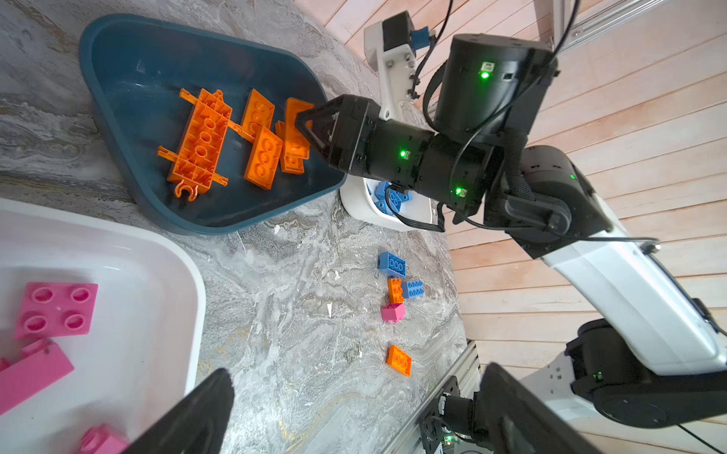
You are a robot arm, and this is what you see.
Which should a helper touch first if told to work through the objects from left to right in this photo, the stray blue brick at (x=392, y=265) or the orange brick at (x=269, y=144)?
the orange brick
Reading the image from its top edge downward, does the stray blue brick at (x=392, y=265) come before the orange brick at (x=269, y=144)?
no
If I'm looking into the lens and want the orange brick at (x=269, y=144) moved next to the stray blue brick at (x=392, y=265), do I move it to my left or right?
left
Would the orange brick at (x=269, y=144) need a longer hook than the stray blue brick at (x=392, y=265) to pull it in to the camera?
no
